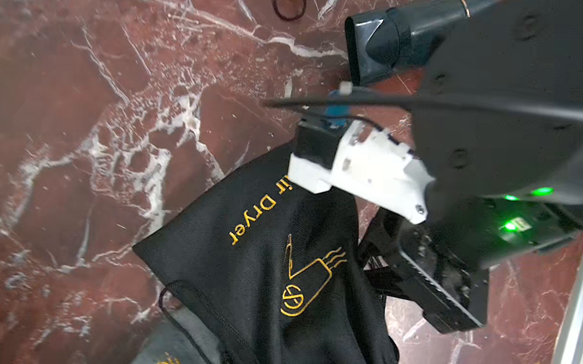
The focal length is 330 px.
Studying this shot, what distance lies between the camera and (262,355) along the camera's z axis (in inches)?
8.61

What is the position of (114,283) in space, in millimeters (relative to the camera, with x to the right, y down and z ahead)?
(-167, 90, 280)

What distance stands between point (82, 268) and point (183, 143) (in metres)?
0.153

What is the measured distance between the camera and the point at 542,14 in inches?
4.43

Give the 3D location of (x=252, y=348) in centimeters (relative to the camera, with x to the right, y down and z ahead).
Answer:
(-2.8, 10.9, 21.8)

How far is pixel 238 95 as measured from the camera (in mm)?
371

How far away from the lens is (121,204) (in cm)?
30.3

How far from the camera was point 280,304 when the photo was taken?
0.230 m

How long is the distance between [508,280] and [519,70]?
329mm

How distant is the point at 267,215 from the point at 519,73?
17.0cm

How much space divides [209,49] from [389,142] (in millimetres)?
260

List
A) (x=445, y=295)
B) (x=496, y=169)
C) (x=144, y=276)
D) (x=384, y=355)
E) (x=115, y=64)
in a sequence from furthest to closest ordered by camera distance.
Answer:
(x=115, y=64)
(x=144, y=276)
(x=384, y=355)
(x=445, y=295)
(x=496, y=169)

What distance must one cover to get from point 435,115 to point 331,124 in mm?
86

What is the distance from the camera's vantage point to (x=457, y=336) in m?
0.343

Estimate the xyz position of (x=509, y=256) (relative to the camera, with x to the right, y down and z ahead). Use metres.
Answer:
(0.112, 0.038, 0.190)

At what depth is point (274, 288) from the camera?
23.0 cm

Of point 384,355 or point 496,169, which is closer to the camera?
point 496,169

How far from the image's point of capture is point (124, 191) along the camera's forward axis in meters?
0.308

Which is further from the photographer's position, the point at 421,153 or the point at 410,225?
the point at 410,225

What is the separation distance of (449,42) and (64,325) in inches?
13.22

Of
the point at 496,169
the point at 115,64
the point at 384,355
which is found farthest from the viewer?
the point at 115,64

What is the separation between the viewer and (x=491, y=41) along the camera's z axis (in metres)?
0.122

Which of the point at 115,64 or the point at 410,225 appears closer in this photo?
the point at 410,225
